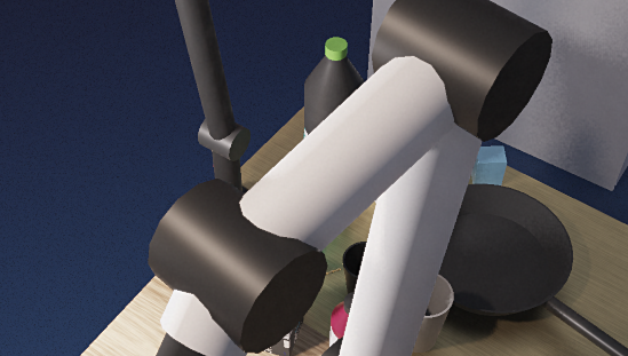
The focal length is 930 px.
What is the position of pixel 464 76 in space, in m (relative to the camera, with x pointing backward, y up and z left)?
(-0.731, 0.079, -0.118)

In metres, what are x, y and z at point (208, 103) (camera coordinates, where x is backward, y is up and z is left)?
(-1.261, 0.101, 0.143)

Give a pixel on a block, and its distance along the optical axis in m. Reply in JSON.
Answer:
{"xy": [490, 166], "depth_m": 1.490}

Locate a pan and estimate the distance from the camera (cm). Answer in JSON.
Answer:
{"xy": [515, 261], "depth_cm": 142.2}

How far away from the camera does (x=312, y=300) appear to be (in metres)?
0.785

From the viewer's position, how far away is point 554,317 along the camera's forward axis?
1362mm

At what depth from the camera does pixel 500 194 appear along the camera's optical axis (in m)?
1.469

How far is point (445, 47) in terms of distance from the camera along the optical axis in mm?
739

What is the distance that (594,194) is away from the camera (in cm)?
263.7

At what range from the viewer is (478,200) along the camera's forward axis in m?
1.476

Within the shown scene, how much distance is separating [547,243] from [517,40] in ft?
2.515

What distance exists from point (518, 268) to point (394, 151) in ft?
2.394

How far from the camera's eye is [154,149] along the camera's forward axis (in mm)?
2733

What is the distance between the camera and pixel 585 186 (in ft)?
8.715
